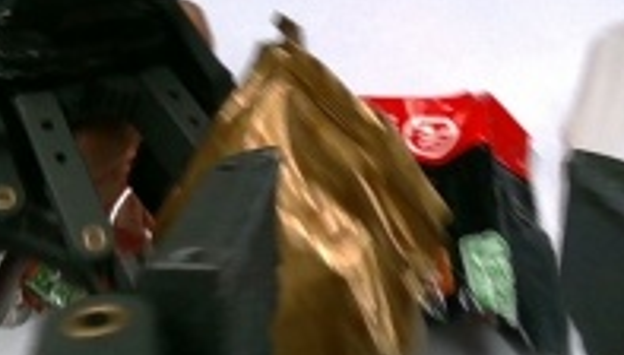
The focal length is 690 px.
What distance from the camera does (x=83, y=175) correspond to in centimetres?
17.3

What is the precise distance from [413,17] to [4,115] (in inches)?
13.43

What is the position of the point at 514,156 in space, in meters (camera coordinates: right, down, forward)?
(0.097, -0.010, 0.324)

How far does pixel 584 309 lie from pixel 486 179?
0.209 m

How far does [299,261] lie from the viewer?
0.137 m

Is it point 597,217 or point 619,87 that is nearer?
point 597,217

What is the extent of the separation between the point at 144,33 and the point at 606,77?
0.194 metres

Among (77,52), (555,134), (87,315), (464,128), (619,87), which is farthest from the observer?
(555,134)

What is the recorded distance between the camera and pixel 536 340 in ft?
0.813

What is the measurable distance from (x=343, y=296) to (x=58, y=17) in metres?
0.115

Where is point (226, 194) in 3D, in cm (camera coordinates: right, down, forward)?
(-1.0, 0.2, 8.6)

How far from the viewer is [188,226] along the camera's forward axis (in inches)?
3.10

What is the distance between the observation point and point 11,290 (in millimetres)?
265

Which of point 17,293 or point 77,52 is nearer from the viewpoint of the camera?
point 77,52

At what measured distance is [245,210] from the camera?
0.271 ft

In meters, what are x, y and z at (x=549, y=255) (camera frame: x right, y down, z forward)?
(0.099, 0.032, 0.282)

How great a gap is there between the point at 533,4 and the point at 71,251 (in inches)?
16.01

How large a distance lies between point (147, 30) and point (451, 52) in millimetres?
270

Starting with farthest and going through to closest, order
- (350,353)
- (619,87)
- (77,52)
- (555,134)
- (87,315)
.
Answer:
(555,134), (619,87), (77,52), (350,353), (87,315)

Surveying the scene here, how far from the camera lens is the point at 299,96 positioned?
15.1cm

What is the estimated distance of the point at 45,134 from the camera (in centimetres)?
17.5

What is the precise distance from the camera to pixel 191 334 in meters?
0.073
